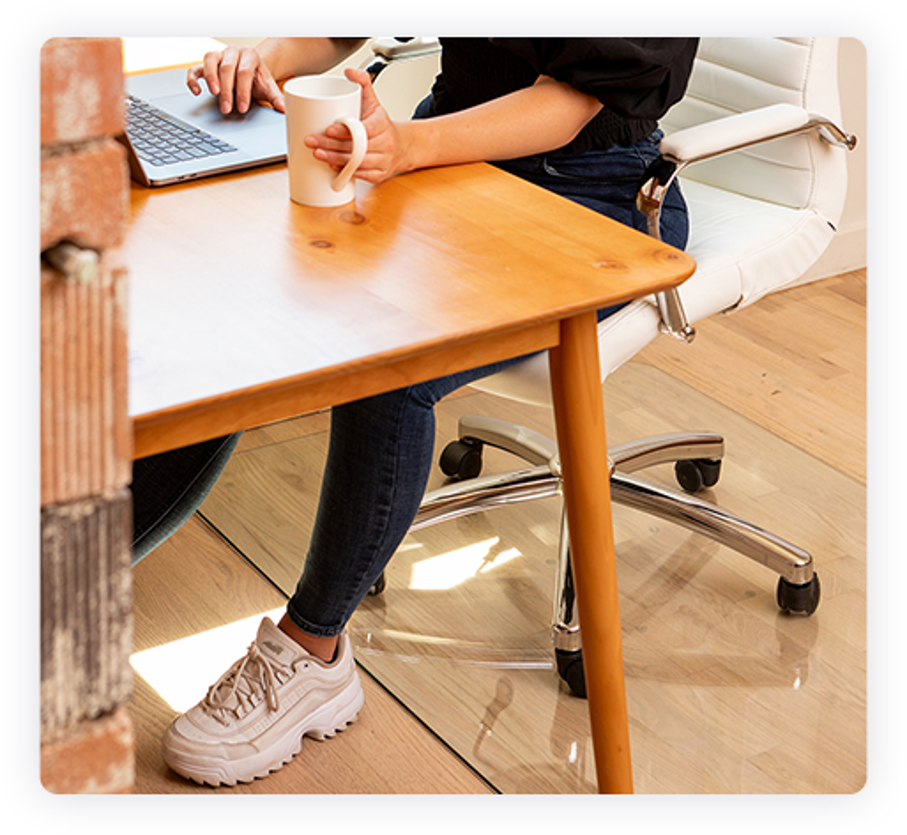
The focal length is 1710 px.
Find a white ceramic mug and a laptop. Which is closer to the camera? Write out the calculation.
White ceramic mug: at (313, 121), depth ≈ 163.0 cm
Laptop: at (193, 131), depth ≈ 181.7 cm
Compare the depths: 163.0 < 181.7
Closer: white ceramic mug
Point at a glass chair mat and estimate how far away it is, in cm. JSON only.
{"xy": [674, 607], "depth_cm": 226.1}
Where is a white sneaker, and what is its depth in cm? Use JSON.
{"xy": [264, 712], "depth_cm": 195.4}
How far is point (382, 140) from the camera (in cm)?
168.2
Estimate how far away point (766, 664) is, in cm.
215.1
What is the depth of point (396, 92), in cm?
286.3
